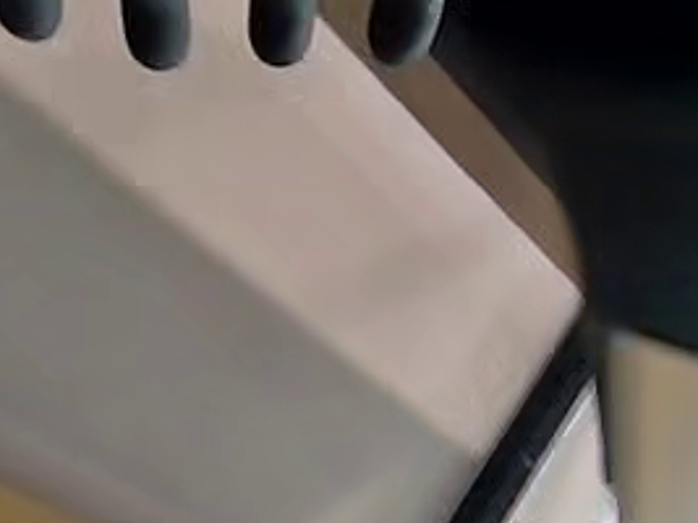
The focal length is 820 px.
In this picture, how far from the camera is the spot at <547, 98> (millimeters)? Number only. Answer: 69
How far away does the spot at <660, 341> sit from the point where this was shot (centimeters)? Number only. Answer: 8.0
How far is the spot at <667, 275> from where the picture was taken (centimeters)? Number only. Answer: 7.5
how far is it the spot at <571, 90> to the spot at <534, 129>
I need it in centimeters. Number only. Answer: 0.5
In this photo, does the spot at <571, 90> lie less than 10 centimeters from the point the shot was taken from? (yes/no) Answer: Yes.
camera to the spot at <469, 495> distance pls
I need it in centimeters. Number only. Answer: 67.7
